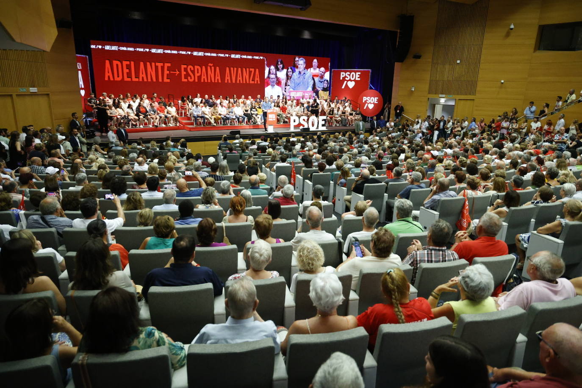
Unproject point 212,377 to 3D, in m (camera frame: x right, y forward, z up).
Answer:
(-0.40, 1.80, -0.93)

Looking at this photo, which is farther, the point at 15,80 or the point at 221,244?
the point at 15,80

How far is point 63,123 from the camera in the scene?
1191cm

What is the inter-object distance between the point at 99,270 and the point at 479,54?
58.4ft

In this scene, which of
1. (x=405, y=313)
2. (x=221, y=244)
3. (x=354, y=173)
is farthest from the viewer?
(x=354, y=173)

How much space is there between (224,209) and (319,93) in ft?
54.7

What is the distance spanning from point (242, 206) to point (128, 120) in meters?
12.1

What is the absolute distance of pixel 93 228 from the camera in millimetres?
2982

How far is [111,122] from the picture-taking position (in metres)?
13.8

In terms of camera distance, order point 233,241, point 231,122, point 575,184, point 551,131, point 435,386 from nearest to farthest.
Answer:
point 435,386 → point 233,241 → point 575,184 → point 551,131 → point 231,122

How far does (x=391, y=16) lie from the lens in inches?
656

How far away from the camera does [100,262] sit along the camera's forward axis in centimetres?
240

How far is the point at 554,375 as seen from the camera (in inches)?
63.9

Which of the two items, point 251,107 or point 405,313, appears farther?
point 251,107

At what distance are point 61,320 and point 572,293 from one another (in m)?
3.28

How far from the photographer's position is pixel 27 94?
35.1ft

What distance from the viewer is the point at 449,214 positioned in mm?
4949

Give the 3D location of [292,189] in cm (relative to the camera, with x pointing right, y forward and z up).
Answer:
(3, 484, 7)

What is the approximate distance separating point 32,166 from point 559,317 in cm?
796

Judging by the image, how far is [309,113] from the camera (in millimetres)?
18578

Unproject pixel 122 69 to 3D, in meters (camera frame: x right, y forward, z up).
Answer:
(-7.14, 15.18, 5.27)

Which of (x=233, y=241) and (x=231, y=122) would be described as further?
(x=231, y=122)

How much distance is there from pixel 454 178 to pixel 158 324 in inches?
215
